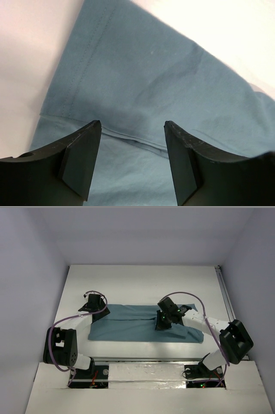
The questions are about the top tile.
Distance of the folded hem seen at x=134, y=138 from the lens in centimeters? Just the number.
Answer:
17.9
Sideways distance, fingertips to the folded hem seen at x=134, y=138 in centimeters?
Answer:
0.1 right
